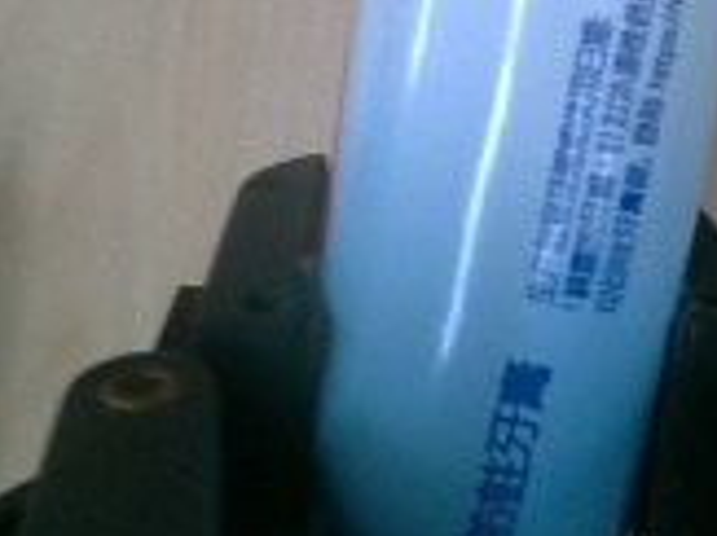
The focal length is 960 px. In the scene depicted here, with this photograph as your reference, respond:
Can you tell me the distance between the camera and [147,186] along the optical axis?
0.18m

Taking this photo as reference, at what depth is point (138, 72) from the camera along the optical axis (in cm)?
18.0

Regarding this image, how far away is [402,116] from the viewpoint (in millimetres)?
74

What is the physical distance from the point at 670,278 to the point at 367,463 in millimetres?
28

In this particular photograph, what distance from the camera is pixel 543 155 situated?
2.77 inches

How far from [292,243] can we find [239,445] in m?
0.02

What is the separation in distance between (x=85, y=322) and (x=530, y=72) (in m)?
0.13

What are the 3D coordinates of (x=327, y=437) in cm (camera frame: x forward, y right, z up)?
(8.0, -0.3, -1.4)

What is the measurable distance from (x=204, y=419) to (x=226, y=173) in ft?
0.36

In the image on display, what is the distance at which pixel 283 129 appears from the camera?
0.17 meters

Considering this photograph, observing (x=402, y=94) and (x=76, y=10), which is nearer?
(x=402, y=94)

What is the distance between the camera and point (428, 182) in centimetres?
7.3

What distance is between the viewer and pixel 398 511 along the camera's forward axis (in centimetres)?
7.8

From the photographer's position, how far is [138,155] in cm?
17.9

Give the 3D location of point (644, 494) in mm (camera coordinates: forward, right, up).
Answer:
(83, 24, -19)

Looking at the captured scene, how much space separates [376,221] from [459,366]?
1.3cm

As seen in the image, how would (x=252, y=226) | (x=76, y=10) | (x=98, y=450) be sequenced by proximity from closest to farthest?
1. (x=98, y=450)
2. (x=252, y=226)
3. (x=76, y=10)

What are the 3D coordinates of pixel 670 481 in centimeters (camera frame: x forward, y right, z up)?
(8.0, 2.6, -1.7)

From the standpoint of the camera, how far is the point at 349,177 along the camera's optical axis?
0.08 meters

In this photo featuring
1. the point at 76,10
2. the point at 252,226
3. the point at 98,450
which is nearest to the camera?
the point at 98,450

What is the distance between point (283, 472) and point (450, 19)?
1.54 inches

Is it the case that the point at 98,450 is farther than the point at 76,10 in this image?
No
